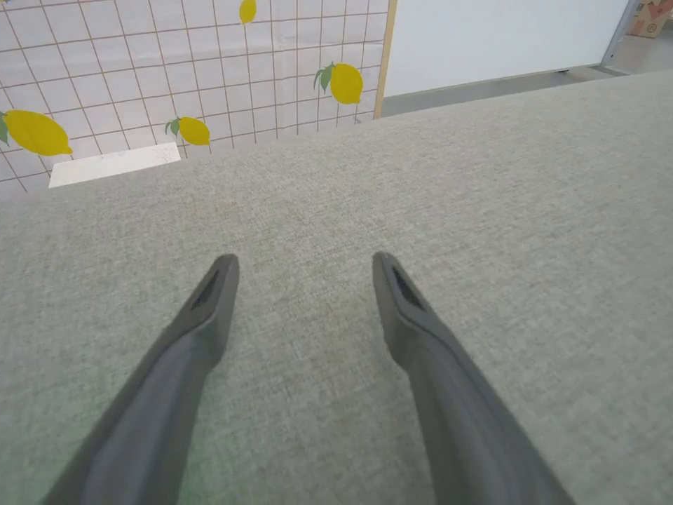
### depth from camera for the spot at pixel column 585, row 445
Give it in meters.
0.088 m

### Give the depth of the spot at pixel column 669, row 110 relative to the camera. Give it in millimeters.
273 mm

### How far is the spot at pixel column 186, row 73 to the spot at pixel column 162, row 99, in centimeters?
6.1 cm

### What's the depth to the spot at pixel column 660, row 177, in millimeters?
192 mm

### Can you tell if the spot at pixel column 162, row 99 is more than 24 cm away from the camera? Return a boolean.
true

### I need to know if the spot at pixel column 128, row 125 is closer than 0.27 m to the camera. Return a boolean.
false

